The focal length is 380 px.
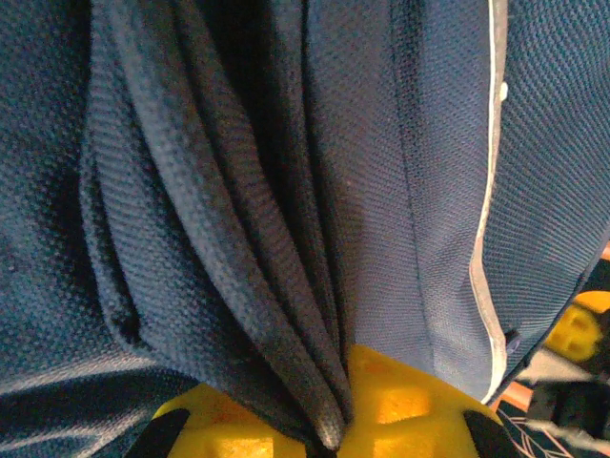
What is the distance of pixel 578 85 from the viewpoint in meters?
0.138

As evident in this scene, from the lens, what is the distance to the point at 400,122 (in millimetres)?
108

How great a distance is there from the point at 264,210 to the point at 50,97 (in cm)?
4.7

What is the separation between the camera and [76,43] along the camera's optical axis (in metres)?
0.072

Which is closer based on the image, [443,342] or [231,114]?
[231,114]

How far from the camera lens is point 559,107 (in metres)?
0.140

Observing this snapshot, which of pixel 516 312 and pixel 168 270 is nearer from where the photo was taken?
pixel 168 270

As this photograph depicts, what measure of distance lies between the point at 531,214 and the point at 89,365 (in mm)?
171

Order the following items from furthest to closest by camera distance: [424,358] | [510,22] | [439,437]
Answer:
[424,358]
[510,22]
[439,437]

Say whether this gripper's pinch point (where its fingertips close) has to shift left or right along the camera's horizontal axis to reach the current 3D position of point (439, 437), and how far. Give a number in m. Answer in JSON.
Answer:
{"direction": "right", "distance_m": 0.021}

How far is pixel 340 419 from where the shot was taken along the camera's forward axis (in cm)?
7.5

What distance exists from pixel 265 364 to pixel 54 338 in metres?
0.049

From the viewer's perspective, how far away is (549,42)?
12.2 centimetres

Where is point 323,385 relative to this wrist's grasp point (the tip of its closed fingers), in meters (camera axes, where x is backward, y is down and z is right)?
(0.019, -0.004, 0.003)

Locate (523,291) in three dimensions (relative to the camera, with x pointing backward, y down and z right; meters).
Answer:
(-0.182, 0.029, 0.108)

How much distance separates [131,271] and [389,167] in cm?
7.5

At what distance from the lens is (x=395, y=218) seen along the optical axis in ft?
0.395

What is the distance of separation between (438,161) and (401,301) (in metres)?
0.053

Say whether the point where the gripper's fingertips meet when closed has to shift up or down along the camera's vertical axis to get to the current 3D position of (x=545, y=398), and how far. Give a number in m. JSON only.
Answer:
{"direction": "down", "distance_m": 0.092}

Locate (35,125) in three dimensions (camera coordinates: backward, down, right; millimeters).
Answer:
(-73, -21, -52)

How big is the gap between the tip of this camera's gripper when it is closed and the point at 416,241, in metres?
0.063

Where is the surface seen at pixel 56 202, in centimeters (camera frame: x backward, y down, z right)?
(-7.7, -0.6, -5.1)

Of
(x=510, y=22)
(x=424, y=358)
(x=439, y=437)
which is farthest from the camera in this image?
(x=424, y=358)

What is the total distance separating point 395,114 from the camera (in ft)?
0.347

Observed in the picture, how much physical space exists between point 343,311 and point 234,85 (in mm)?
60

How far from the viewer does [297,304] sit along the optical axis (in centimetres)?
7.5
